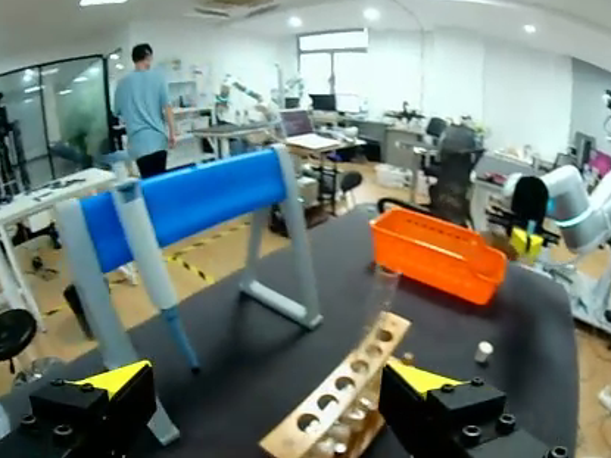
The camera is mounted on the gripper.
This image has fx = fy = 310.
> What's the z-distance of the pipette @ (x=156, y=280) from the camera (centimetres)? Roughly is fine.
25
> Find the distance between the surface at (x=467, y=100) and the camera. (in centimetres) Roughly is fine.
425
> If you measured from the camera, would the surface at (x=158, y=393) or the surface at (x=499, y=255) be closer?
surface at (x=158, y=393)
